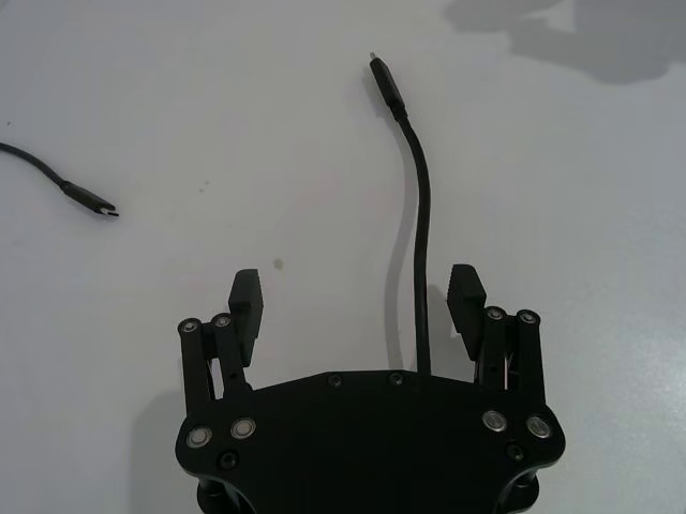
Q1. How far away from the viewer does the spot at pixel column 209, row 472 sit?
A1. 9.0 centimetres

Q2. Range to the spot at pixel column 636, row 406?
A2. 17.2 centimetres

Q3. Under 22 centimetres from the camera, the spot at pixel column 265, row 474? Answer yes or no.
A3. yes

